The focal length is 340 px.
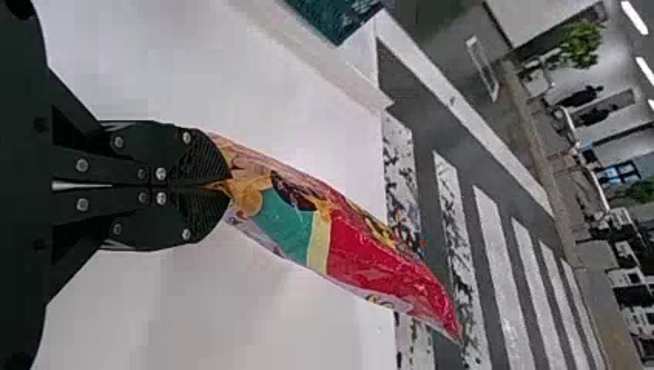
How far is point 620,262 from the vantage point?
686.3 centimetres

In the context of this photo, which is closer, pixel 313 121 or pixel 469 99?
pixel 313 121

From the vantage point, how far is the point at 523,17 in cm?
863.3

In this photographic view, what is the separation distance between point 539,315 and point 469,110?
239.3 centimetres

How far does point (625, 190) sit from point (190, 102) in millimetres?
14868

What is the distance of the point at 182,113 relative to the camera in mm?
367

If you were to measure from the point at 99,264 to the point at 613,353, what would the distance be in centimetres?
671.1

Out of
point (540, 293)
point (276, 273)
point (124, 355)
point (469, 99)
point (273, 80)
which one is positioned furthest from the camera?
point (469, 99)

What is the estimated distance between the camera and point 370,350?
0.445 meters

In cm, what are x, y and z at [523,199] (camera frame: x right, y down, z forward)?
(259.4, 21.8, 451.7)

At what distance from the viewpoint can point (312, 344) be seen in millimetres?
383

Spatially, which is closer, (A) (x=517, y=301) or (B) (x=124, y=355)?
(B) (x=124, y=355)

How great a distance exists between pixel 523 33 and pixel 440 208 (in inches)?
344.90

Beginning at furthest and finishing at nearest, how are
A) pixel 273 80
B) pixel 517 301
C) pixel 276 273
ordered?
pixel 517 301 > pixel 273 80 > pixel 276 273

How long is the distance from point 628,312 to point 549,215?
318.5cm

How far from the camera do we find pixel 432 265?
2148 millimetres

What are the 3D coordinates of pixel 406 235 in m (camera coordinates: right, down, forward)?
(0.454, 0.316, 2.052)

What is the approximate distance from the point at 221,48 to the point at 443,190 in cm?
248.8

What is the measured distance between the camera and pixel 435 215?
2.430 m

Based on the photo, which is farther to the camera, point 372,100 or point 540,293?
point 540,293

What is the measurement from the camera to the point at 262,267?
0.372m

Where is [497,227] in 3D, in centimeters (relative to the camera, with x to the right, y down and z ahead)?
(164.6, 43.8, 332.7)

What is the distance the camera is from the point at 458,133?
350.2 centimetres
